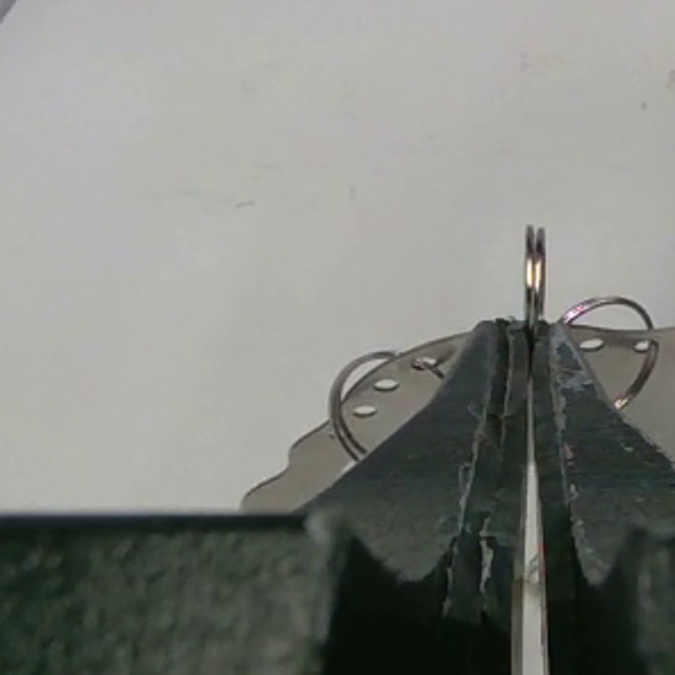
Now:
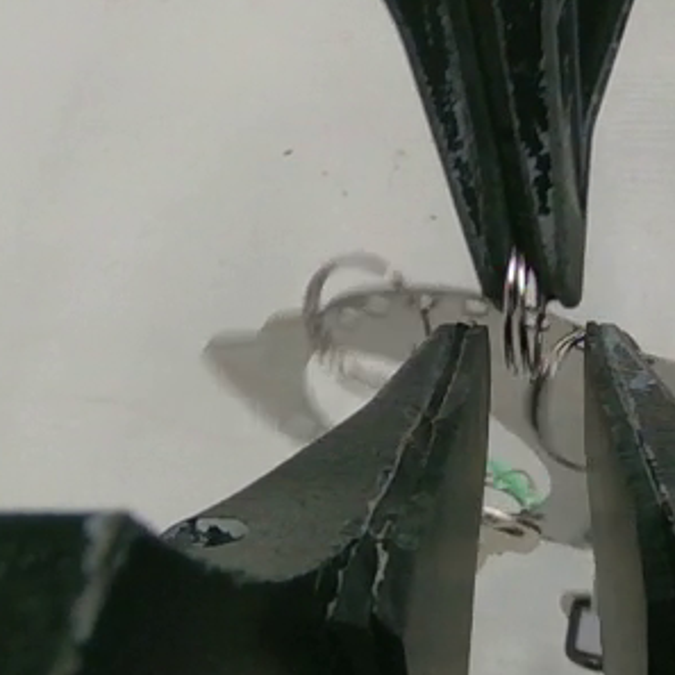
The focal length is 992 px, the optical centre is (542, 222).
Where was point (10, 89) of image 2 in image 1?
[125, 303]
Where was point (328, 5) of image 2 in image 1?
[431, 214]
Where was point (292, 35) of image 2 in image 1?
[394, 245]
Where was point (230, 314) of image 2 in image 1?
hidden
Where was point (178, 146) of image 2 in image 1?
[278, 362]
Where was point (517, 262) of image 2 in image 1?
moved
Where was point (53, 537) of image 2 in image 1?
on the gripper
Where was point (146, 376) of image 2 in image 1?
hidden
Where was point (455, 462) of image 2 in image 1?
on the gripper
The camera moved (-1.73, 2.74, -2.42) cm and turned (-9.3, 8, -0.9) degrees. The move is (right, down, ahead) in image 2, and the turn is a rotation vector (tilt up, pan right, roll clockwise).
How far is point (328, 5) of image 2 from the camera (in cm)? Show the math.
Same point in image 1: (431, 214)
Lens distortion: small
Without the rotation = (431, 214) rotated by (9.3, -8, 0.9) degrees = (286, 46)
Parallax in x = 286 − 328 = -42 px
Pixels from centre = 286 − 542 = -256 px
Depth = (focal length × move right − pixels from centre × move ahead) / parallax = (992 × (-1.73) − (-256) × (-2.42)) / (-42) = (-1716.16 − 619.52) / (-42) = -2335.68 / (-42) = 55.6 cm
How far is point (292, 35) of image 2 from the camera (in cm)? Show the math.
Same point in image 1: (394, 245)
Lens distortion: small
Without the rotation = (394, 245) rotated by (9.3, -8, 0.9) degrees = (247, 77)
Parallax in x = 247 − 292 = -45 px
Pixels from centre = 247 − 542 = -295 px
Depth = (focal length × move right − pixels from centre × move ahead) / parallax = (992 × (-1.73) − (-295) × (-2.42)) / (-45) = (-1716.16 − 713.9) / (-45) = -2430.06 / (-45) = 54.0 cm
